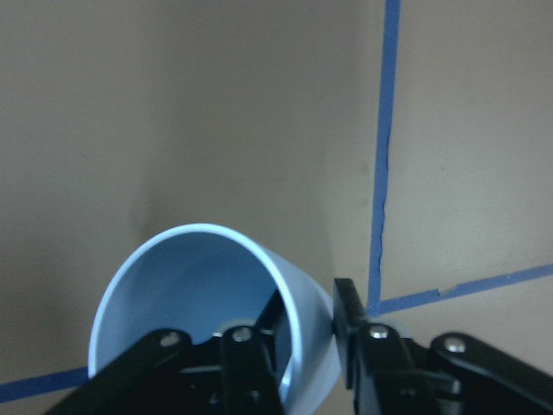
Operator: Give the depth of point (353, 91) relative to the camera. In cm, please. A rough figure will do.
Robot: 22
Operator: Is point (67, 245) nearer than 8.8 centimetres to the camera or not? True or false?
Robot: False
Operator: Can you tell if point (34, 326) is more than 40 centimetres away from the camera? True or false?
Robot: False
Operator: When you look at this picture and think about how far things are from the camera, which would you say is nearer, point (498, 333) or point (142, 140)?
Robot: point (142, 140)
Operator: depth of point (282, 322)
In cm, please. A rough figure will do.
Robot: 13
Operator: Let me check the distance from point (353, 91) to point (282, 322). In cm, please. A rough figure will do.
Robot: 14
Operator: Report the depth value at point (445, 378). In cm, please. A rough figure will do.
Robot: 10
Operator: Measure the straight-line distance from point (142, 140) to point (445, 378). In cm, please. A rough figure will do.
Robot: 16
